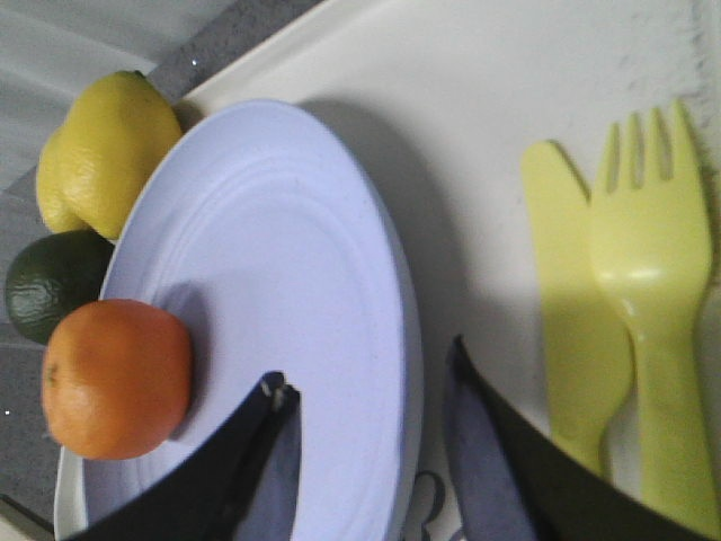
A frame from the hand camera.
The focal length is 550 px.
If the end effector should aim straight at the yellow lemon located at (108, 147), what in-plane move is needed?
13.1 centimeters left, then 2.4 centimeters up
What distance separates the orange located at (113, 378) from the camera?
23.1 centimeters
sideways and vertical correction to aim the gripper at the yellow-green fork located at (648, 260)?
6.5 centimeters right, then 2.4 centimeters up
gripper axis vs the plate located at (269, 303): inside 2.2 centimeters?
No
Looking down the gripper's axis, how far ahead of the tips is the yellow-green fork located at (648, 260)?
2.4 centimeters
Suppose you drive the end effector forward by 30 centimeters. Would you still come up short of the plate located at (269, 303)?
No
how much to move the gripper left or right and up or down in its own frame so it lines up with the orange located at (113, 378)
10.4 centimeters left, then 5.7 centimeters down
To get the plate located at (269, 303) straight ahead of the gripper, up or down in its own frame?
Down
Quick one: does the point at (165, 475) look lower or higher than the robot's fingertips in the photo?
Lower
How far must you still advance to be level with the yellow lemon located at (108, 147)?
18.7 centimeters
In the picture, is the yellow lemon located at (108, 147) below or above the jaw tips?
Above
